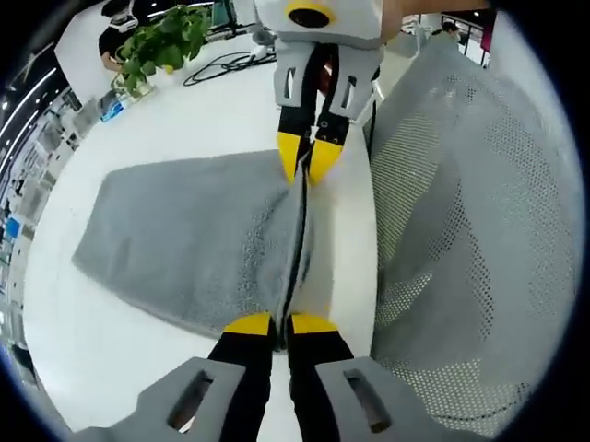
Input: Compute the depth of the surface at (220, 170) in camera coordinates.
Output: 7.8 inches
Input: So which is further, the surface at (306, 83) or the surface at (336, 198)?
Output: the surface at (336, 198)
Input: What's the depth of the surface at (215, 199) in this frame?
Output: 7.0 inches
